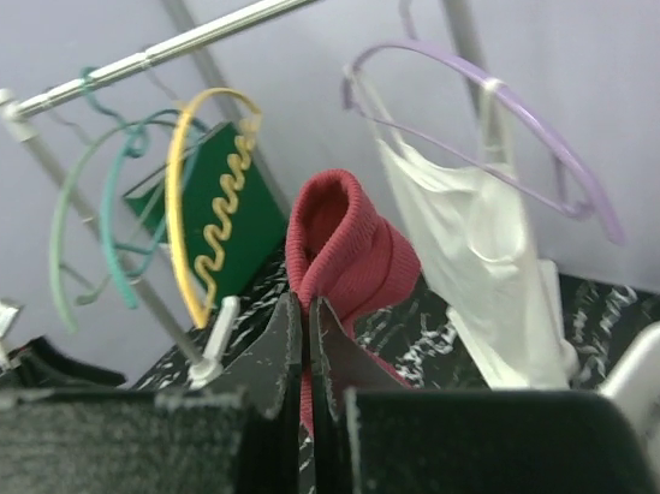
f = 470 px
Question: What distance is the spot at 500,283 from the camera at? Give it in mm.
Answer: 463

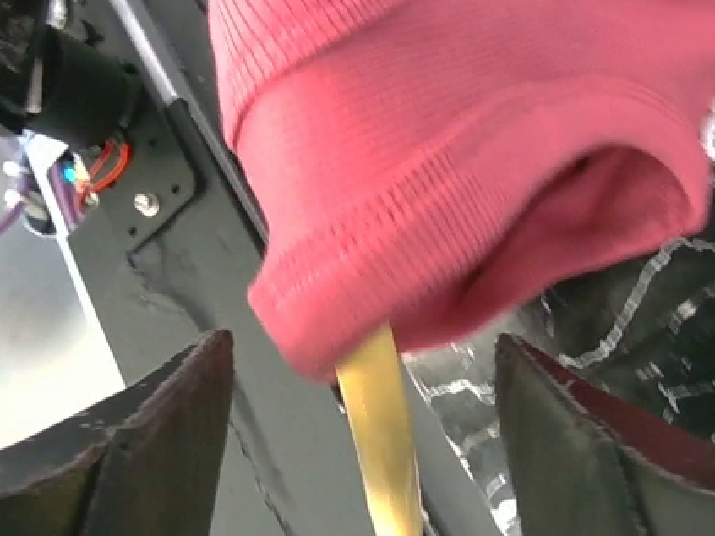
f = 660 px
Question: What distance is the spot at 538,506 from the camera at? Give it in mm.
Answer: 112

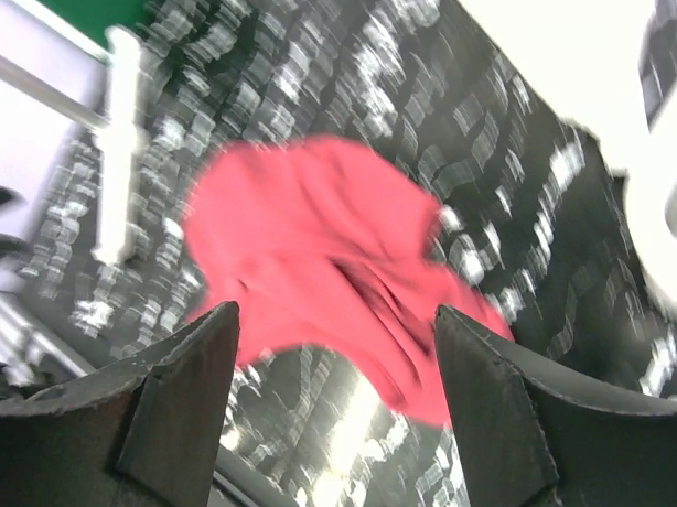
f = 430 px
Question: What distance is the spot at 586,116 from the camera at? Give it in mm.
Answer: 336

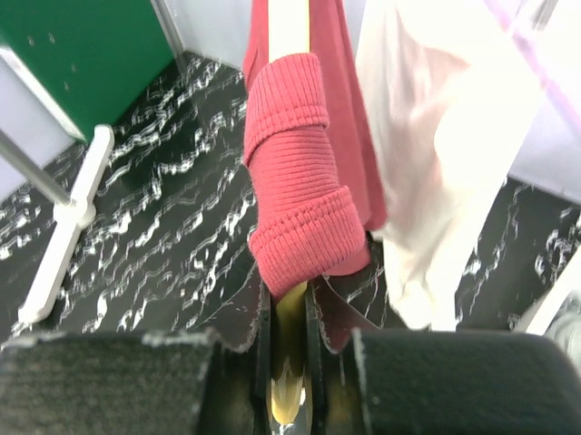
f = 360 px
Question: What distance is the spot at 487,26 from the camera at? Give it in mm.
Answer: 241

